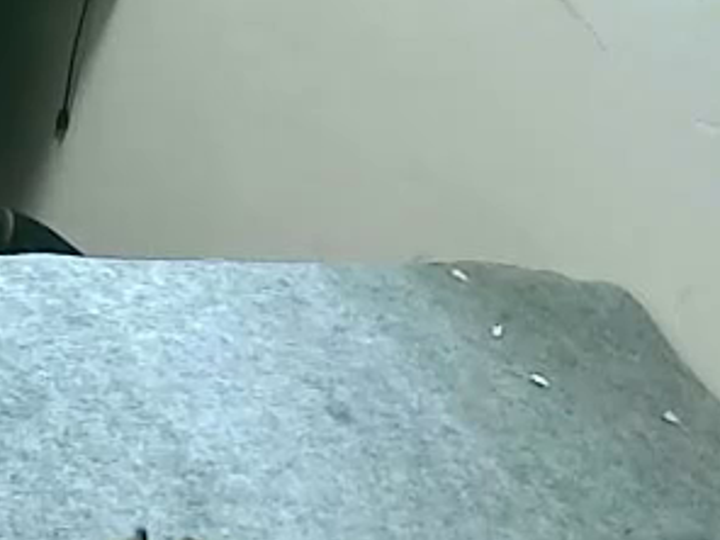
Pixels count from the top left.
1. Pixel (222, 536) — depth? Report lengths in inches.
12.0
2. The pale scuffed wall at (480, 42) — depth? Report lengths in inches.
29.0
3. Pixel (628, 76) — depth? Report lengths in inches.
25.9
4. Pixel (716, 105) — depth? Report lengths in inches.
24.4
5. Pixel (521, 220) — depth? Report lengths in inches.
27.6
